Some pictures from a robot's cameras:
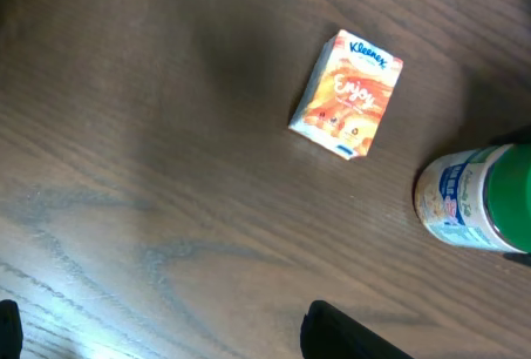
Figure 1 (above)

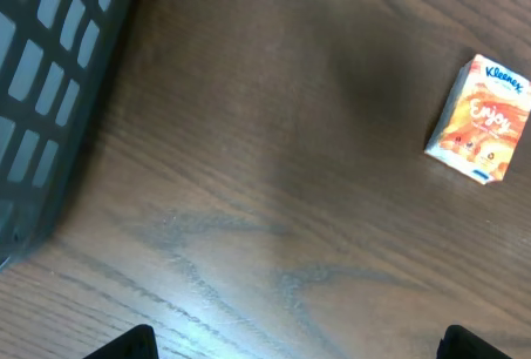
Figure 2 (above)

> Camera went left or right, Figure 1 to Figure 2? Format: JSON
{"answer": "left"}
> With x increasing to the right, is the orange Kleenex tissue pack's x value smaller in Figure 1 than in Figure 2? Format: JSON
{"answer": "yes"}
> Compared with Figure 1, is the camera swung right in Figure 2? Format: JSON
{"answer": "no"}
